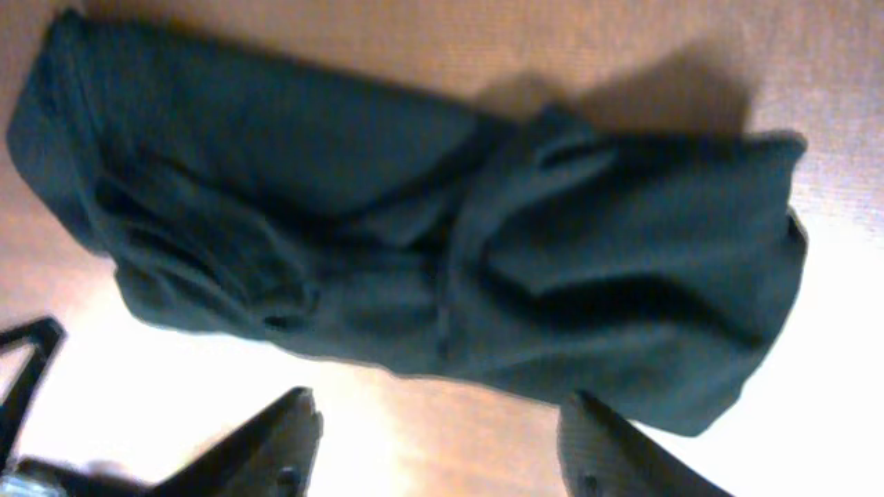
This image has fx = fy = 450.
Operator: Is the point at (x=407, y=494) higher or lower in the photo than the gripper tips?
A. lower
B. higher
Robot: A
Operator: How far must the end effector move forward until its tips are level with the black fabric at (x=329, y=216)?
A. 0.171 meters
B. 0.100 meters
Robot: A
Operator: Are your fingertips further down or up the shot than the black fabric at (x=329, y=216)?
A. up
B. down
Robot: B
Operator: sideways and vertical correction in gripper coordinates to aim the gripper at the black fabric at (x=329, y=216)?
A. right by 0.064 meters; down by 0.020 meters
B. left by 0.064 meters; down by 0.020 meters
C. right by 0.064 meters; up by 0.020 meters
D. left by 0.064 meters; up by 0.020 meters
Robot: B
